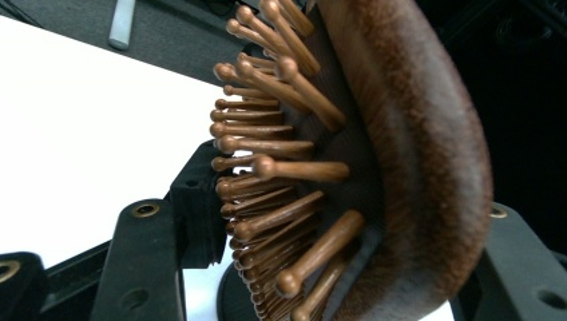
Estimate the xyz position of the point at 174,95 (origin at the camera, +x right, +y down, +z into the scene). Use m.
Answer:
(-0.112, -0.067, 0.297)

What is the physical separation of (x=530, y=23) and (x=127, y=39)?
1478 mm

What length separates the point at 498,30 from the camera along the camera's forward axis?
1.08 m

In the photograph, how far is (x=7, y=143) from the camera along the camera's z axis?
183 mm

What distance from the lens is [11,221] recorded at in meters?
0.16

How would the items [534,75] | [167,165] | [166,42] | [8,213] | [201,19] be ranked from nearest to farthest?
[8,213] < [167,165] < [534,75] < [166,42] < [201,19]

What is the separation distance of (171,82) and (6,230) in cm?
19.4

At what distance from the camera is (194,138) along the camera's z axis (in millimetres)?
276

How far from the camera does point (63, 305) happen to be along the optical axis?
62 millimetres

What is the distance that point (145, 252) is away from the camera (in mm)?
64

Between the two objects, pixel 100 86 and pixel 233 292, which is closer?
pixel 233 292

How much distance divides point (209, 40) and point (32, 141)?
1.47 m

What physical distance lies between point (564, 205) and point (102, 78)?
123.0cm

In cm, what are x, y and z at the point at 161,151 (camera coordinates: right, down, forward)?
(-10.4, -0.7, 24.6)

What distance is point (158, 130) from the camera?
10.09 inches

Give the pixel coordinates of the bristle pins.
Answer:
(268, 166)

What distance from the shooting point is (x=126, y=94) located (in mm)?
266

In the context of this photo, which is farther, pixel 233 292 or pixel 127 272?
pixel 233 292
